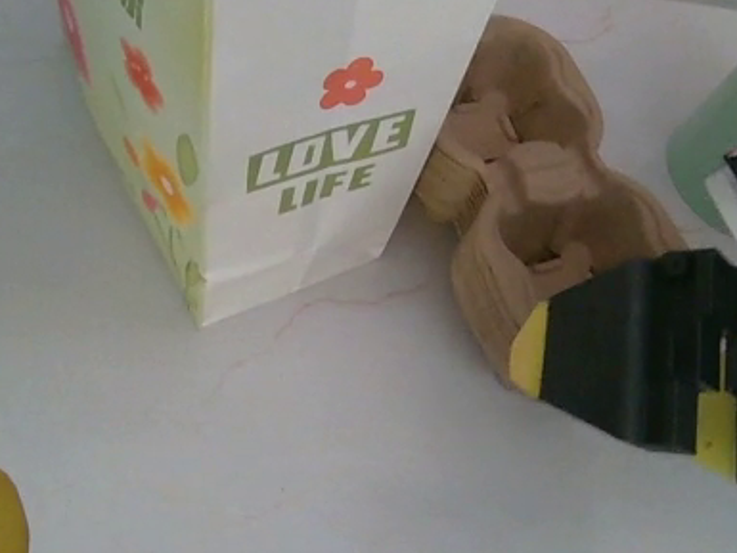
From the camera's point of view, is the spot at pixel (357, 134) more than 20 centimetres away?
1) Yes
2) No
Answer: 1
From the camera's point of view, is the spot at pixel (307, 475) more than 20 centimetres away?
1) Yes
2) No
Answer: 1
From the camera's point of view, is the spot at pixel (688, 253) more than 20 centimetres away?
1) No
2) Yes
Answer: 2
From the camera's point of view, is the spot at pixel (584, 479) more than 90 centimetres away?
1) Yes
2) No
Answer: 2
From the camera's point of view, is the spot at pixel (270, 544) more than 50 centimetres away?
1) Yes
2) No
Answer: 2
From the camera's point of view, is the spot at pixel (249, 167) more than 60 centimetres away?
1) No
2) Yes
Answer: 1
